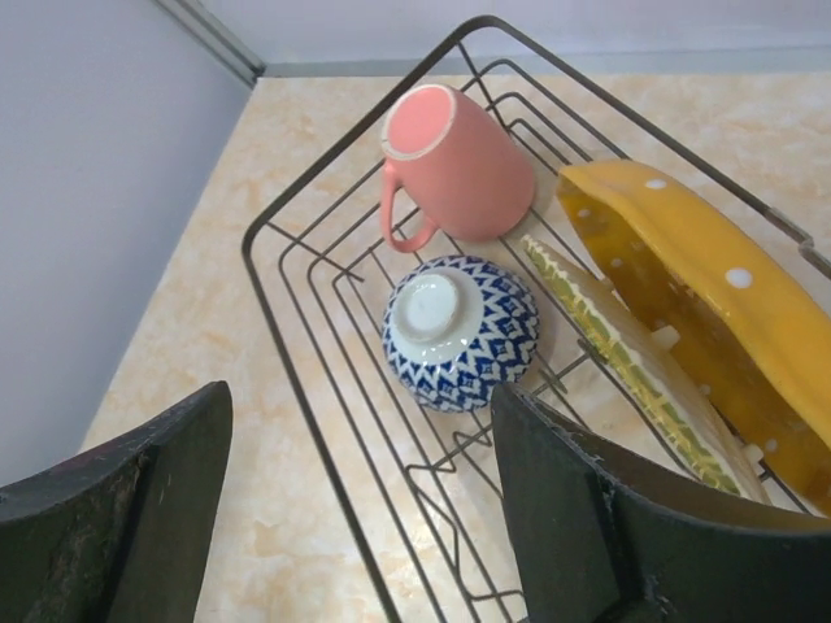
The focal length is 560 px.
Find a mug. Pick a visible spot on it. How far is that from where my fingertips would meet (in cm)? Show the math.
Where the fingertips would meet: pixel (361, 393), depth ~ 14.9 cm
Mug: pixel (464, 162), depth ~ 36.0 cm
Forward = object depth - fingertip depth = 36.0 - 14.9 = 21.1 cm
Right of the fingertips ~ 6.0 cm
Down from the fingertips ~ -11.8 cm
Straight-line distance = sqrt(forward**2 + right**2 + down**2) = sqrt(21.1**2 + 6.0**2 + (-11.8)**2) = 24.9 cm
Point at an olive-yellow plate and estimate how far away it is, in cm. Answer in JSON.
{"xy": [631, 364], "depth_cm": 21.0}
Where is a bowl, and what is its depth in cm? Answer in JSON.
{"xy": [464, 332], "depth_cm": 35.8}
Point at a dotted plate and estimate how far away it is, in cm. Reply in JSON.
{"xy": [736, 323], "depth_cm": 16.7}
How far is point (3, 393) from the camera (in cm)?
65.2
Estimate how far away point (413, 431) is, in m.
0.435
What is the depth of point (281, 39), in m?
0.672
